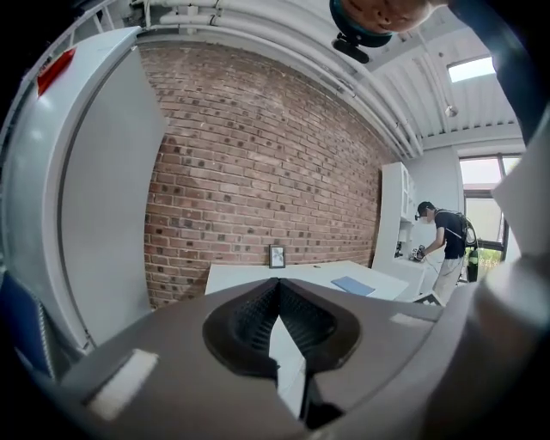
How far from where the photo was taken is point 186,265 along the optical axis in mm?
629

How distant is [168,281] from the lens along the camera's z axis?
23.02 inches

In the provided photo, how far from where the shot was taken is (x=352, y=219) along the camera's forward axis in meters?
1.160

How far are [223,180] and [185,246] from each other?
0.429 metres

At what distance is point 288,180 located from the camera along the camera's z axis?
2.799ft

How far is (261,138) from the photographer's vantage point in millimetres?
761

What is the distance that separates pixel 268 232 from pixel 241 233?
0.575ft

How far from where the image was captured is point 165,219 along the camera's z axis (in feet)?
1.887

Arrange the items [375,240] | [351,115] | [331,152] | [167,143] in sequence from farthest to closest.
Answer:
[375,240] → [351,115] → [331,152] → [167,143]

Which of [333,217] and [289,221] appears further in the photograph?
[333,217]

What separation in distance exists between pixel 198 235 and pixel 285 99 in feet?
3.803

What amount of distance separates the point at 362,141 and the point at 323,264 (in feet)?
4.615

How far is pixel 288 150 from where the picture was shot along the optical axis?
840 millimetres

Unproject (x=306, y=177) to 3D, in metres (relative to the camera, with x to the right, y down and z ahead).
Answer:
(0.215, -0.289, 0.911)

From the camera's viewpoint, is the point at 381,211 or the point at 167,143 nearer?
the point at 167,143

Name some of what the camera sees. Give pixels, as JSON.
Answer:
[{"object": "person", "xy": [449, 245]}]

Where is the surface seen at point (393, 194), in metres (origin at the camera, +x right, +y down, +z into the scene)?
(1.308, -0.249, 1.156)

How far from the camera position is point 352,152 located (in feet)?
3.686
